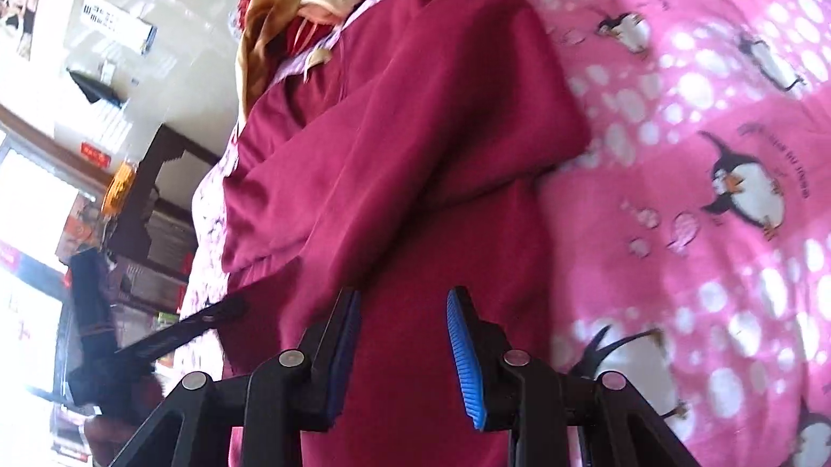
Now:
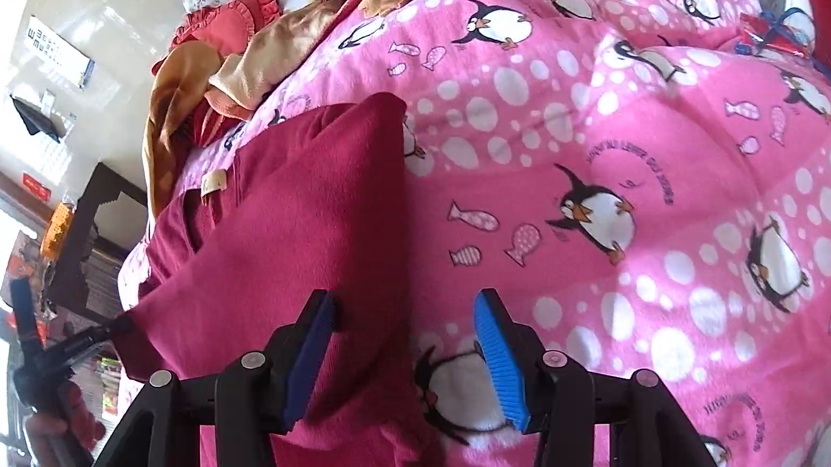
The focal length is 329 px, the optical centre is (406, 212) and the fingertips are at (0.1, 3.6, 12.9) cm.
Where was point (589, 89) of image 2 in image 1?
out of view
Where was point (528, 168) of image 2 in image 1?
[572, 10]
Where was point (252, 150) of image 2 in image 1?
[360, 23]
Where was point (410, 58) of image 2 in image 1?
out of view
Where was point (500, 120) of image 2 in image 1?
out of view
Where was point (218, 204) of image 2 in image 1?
[322, 76]
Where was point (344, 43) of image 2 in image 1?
out of view
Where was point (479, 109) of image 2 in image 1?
out of view
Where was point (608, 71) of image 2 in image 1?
out of view
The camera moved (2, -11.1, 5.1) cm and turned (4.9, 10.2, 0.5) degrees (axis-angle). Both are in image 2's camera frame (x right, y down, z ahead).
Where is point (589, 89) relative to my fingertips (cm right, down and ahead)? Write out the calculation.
Same point in image 1: out of view, so can't triangulate
Estimated depth ≈ 15.5 cm
Right of the camera ≈ 10.3 cm
Down from the camera ≈ -6.9 cm
From the fingertips = (right, down, depth) - fingertips = (10.3, -6.9, 15.5) - (0.1, 3.6, 12.9) = (10.2, -10.5, 2.6) cm
Is that point where the fingertips would close? no
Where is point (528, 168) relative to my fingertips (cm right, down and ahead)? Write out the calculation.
Same point in image 1: (572, 10)
Lens distortion: too large to triangulate
Estimated depth ≈ 16.8 cm
Right of the camera ≈ 6.6 cm
Down from the camera ≈ -2.3 cm
From the fingertips = (right, down, depth) - fingertips = (6.6, -2.3, 16.8) - (0.1, 3.6, 12.9) = (6.5, -5.9, 3.9) cm
Is that point where the fingertips would close? no
